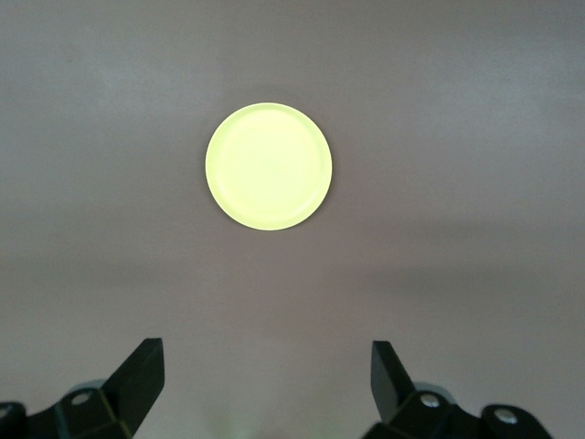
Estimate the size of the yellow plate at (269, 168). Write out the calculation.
Physical size ≈ 18.6 cm
Edge pixels: (268, 102), (268, 230)
Size in the image = 230 - 102 = 128 px
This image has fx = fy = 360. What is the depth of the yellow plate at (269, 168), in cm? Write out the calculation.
Depth = focal length * physical size / size in the image = 360 * 18.6 / 128 = 52.3 cm
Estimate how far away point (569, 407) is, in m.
0.610
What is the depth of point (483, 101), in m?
0.503
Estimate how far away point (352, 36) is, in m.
0.487
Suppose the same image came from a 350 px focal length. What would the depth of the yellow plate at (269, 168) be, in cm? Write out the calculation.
Depth = focal length * physical size / size in the image = 350 * 18.6 / 128 = 50.9 cm
